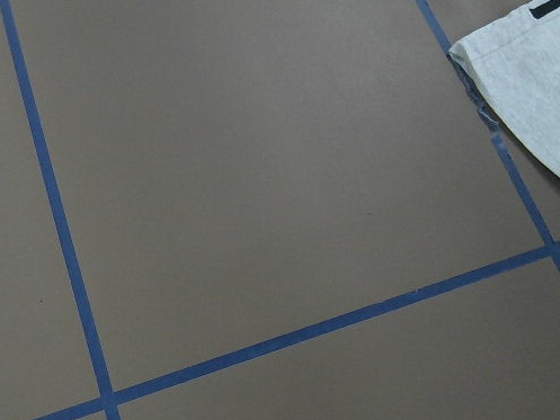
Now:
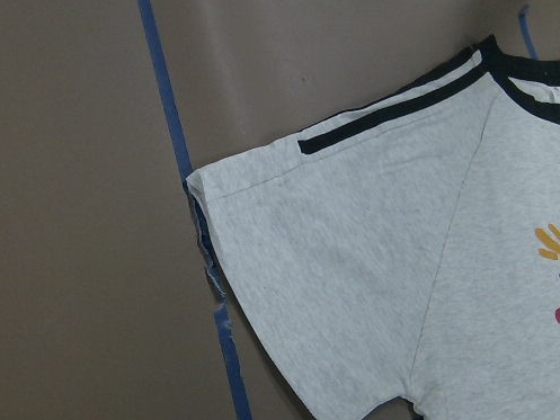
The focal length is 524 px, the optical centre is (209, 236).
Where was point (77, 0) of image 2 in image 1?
out of view
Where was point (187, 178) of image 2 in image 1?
[449, 50]
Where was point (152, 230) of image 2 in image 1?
[433, 88]
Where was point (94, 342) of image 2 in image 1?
[412, 165]
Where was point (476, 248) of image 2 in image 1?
out of view
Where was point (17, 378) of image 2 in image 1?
[369, 190]
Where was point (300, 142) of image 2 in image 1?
[530, 10]
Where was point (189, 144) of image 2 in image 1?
[445, 26]
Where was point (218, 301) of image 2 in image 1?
[492, 130]
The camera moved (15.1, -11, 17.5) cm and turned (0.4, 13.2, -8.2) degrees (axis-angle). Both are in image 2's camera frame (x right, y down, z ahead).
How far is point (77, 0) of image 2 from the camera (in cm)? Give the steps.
Same point in image 1: out of view, so can't triangulate
Depth ≈ 39.4 cm
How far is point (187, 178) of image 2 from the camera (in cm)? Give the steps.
Same point in image 1: (449, 50)
Lens distortion: small
With the camera's turn undone = (449, 50) rotated by (-0.4, -13.2, 8.2) degrees = (336, 93)
Disparity in x = 336 − 187 = 149 px
Pixels from centre = 336 − 209 = 127 px
Depth = (focal length × move right − pixels from centre × move ahead) / disparity = (524 × 15.1 − 127 × 17.5) / 149 = (7912.4 − 2222.5) / 149 = 5689.9 / 149 = 38.2 cm
